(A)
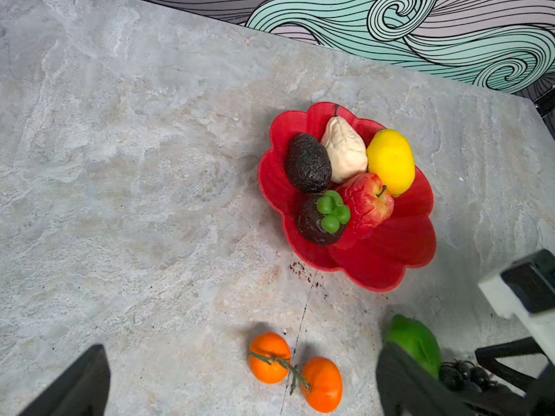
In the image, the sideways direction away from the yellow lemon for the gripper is left.
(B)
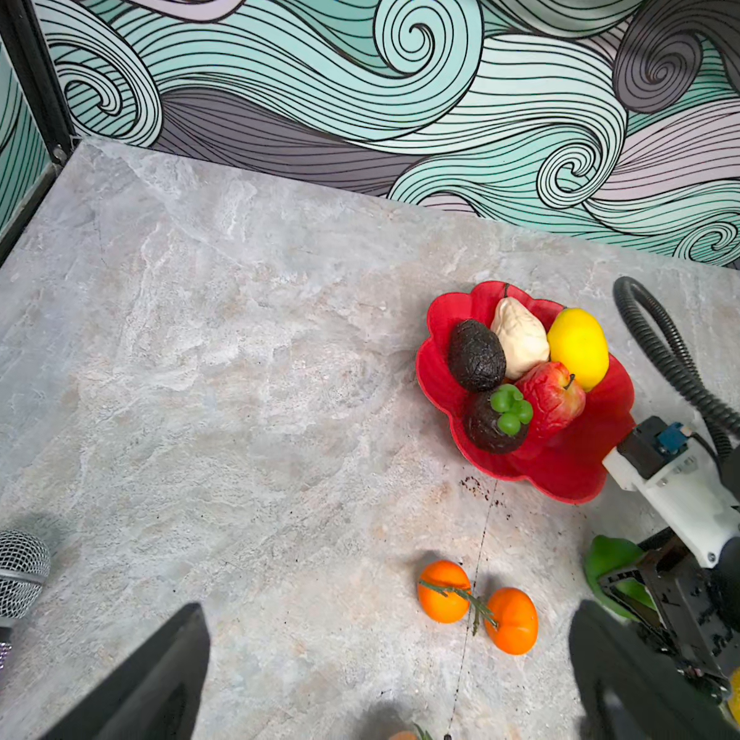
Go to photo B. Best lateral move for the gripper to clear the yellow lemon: left.
